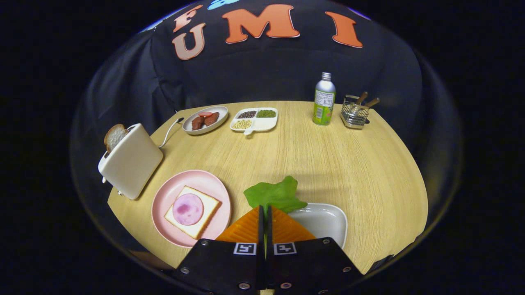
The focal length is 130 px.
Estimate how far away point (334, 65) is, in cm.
42.8
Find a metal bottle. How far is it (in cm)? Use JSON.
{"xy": [325, 88], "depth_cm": 30.5}
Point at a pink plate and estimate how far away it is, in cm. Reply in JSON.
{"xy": [199, 179], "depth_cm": 27.0}
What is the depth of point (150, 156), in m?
0.30
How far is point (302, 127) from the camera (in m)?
0.40
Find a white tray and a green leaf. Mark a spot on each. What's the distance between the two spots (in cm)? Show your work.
White tray: at (263, 124), depth ~ 41.1 cm
Green leaf: at (277, 193), depth ~ 16.0 cm
Offset across the image ~ 16.1 cm
Depth offset = 41.1 - 16.0 = 25.1 cm
Straight-line distance = sqrt(offset across the image**2 + depth offset**2) = sqrt(16.1**2 + 25.1**2) = 29.8 cm
